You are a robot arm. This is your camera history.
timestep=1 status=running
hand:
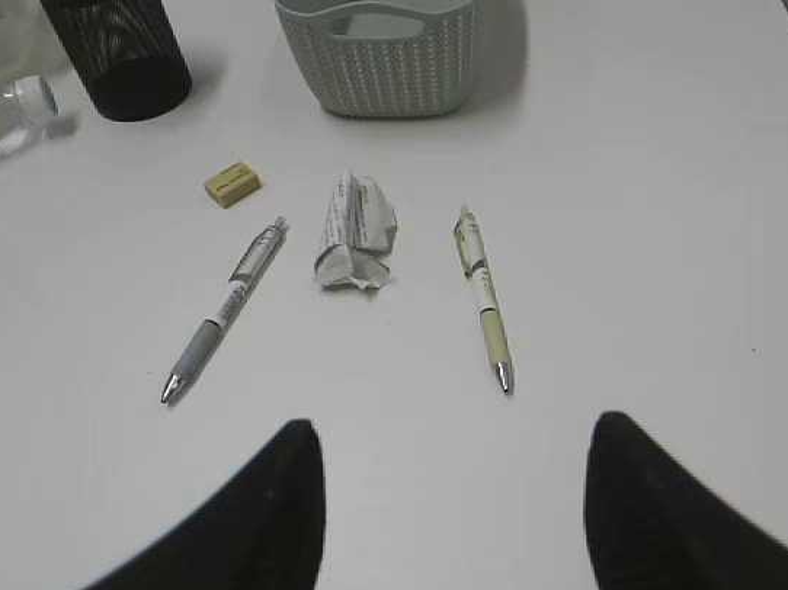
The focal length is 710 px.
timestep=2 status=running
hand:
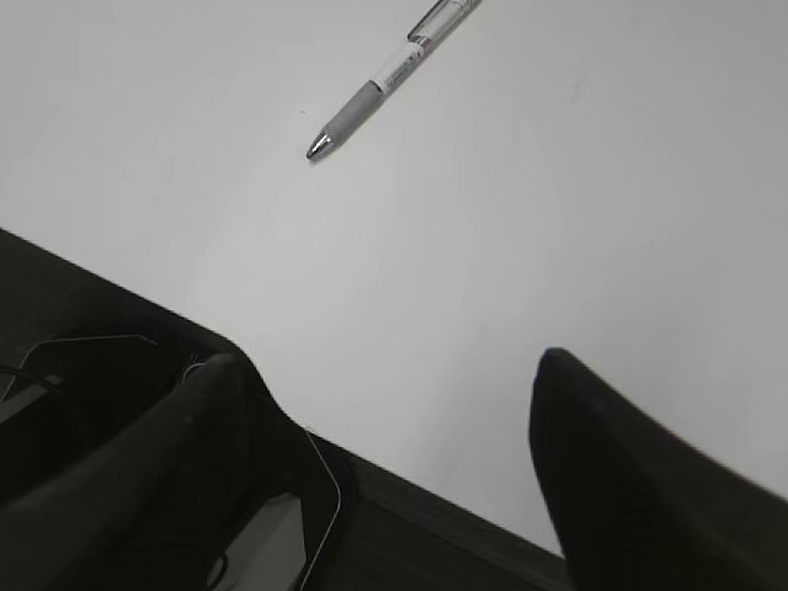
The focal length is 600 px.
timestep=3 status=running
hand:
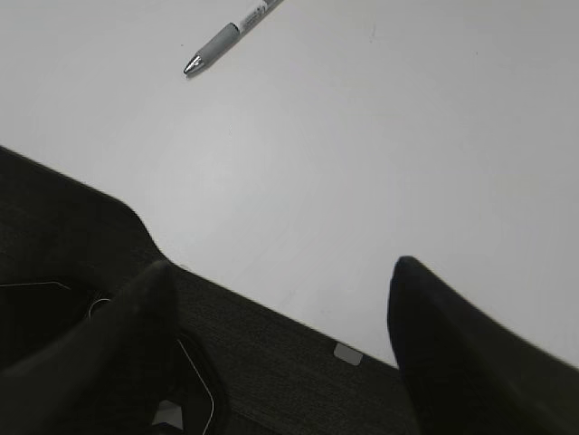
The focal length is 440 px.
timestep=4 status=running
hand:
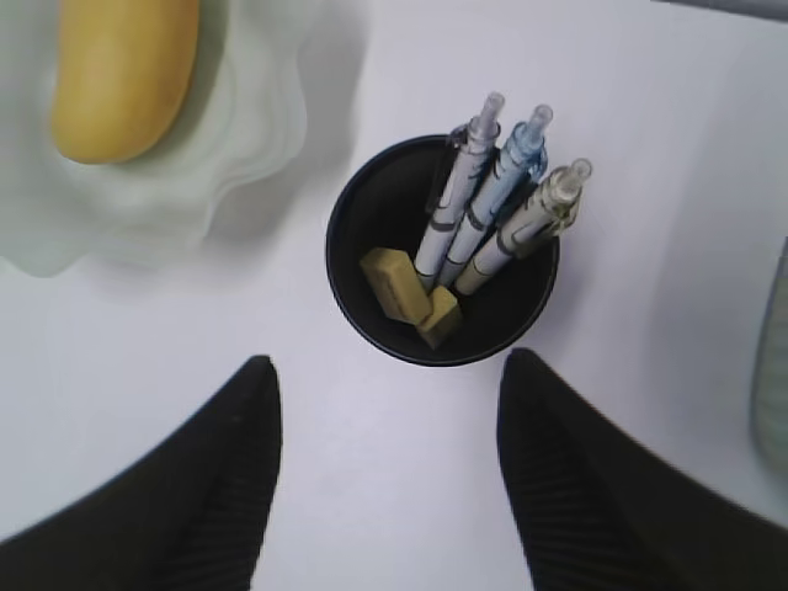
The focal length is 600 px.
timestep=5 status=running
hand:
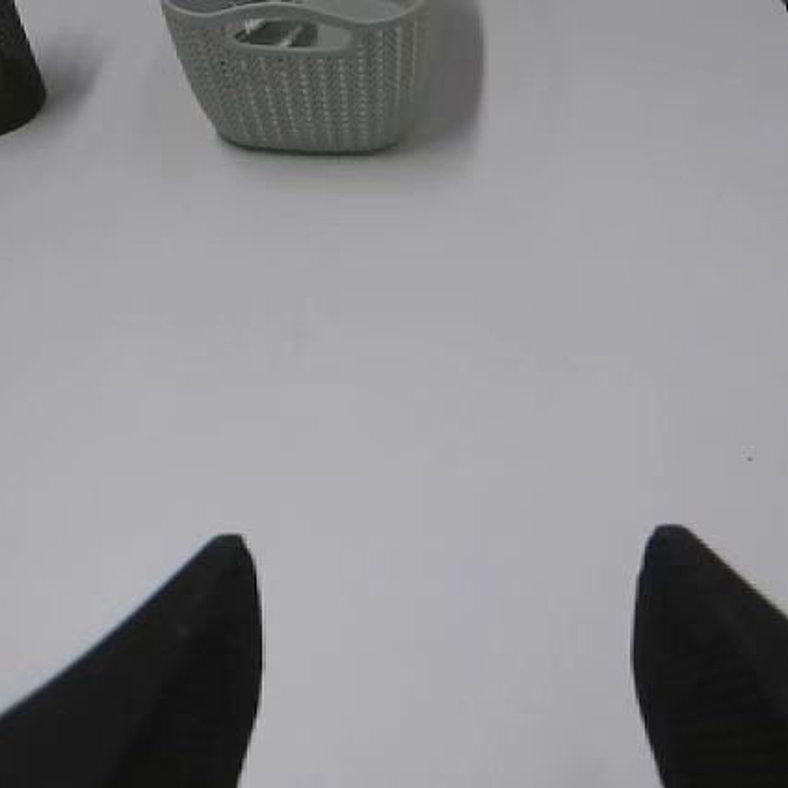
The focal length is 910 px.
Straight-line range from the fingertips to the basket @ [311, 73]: 0.417 m.
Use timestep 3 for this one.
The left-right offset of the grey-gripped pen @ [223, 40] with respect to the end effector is 0.044 m to the left.
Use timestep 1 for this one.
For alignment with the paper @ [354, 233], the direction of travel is left.
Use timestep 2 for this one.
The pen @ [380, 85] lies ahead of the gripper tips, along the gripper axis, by 0.241 m.
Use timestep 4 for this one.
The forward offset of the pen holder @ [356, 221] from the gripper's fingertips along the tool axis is 0.128 m.
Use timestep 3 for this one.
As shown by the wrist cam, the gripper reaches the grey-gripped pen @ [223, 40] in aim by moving up.
